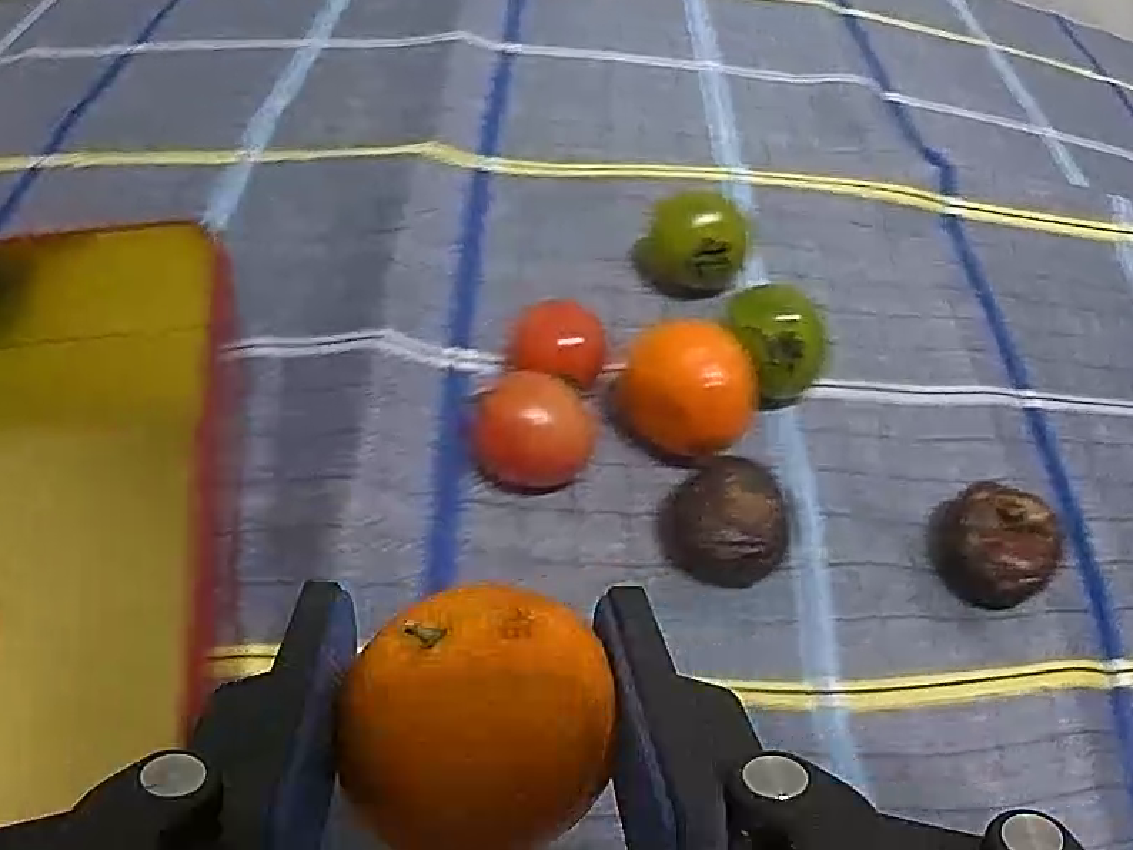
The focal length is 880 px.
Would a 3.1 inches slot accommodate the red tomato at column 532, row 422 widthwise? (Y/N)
Y
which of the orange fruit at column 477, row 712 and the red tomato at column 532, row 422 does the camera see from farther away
The red tomato
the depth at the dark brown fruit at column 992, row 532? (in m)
Approx. 0.215 meters
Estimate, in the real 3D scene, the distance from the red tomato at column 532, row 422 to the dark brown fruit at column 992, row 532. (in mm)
Approx. 136 millimeters
